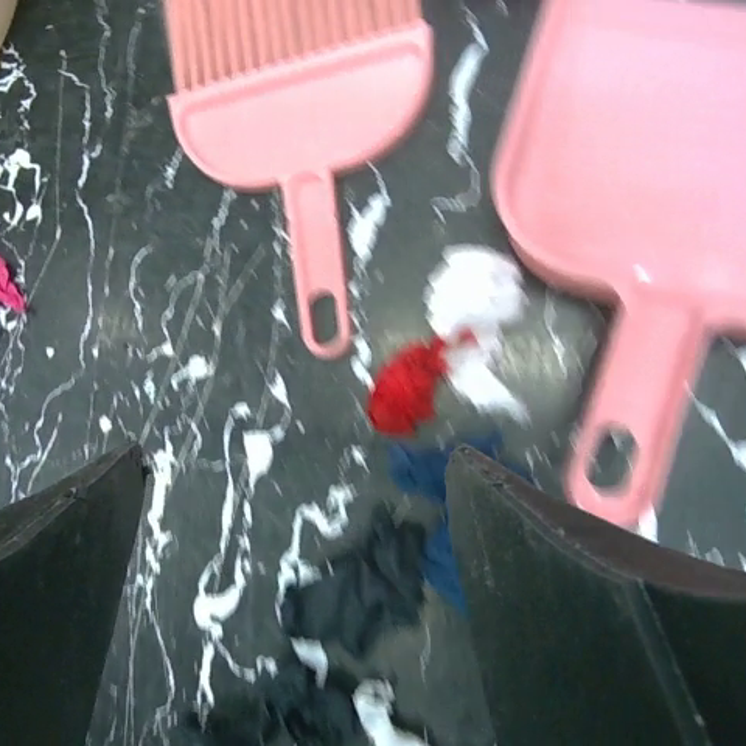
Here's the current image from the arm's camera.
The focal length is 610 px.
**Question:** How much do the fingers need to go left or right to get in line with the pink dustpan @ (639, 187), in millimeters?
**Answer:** right by 133 millimeters

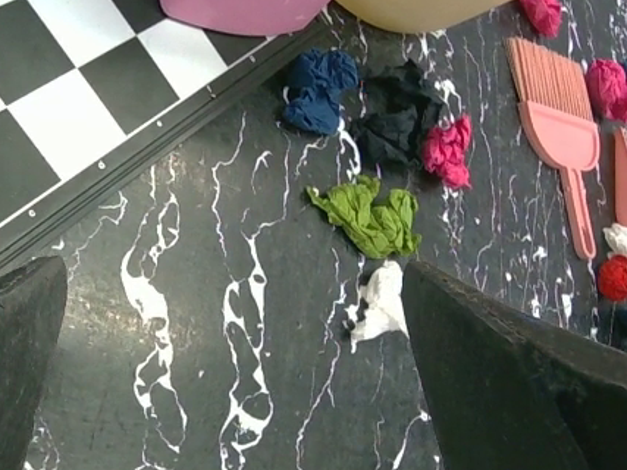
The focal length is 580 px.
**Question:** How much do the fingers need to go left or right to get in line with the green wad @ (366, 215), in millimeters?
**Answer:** right by 73 millimeters

